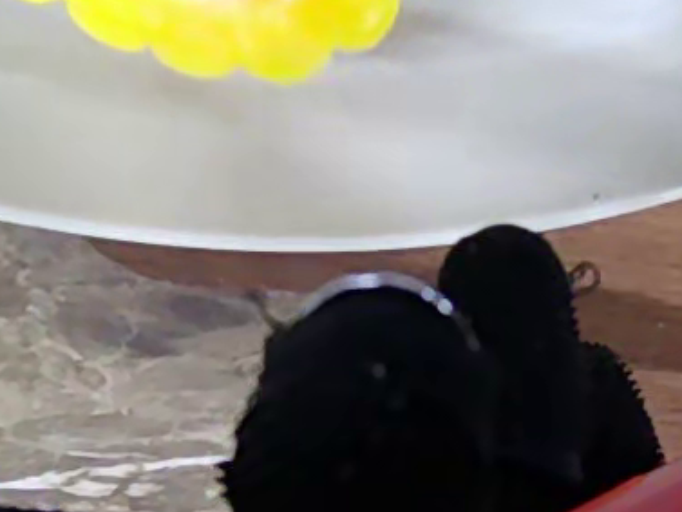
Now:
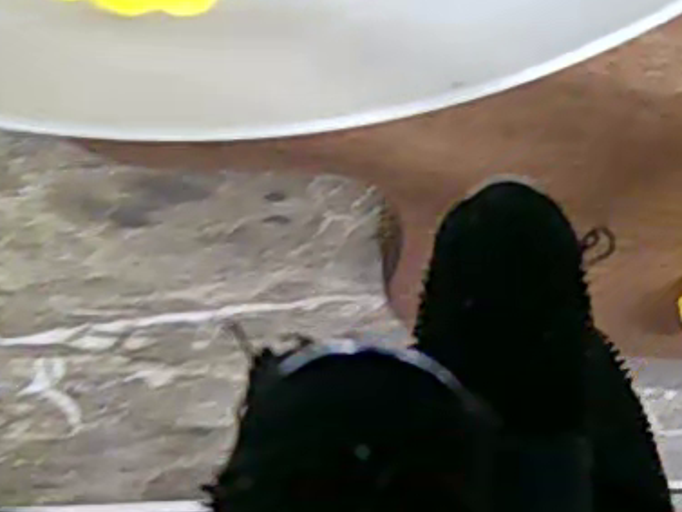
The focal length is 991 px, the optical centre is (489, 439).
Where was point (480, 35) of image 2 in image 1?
[643, 127]
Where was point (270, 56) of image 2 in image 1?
[372, 147]
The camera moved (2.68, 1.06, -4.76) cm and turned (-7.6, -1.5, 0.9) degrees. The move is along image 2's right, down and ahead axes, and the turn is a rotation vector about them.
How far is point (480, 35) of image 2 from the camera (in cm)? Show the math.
In image 1: (643, 127)
Lens distortion: small
Corrected for the turn = (643, 127) rotated by (7.6, 1.5, -0.9) degrees = (672, -29)
Parallax in x = 672 − 480 = 192 px
Pixels from centre = 672 − 489 = 183 px
Depth = (focal length × move right − pixels from centre × move ahead) ÷ parallax = (991 × 2.68 − 183 × (-4.76)) ÷ 192 = (2655.88 − (-871.08)) ÷ 192 = 3526.96 ÷ 192 = 18.4 cm
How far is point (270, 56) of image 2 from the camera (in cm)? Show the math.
In image 1: (372, 147)
Lens distortion: small
Corrected for the turn = (372, 147) rotated by (7.6, 1.5, -0.9) degrees = (387, 0)
Parallax in x = 387 − 270 = 117 px
Pixels from centre = 387 − 489 = -102 px
Depth = (focal length × move right − pixels from centre × move ahead) ÷ parallax = (991 × 2.68 − (-102) × (-4.76)) ÷ 117 = (2655.88 − 485.52) ÷ 117 = 2170.36 ÷ 117 = 18.6 cm
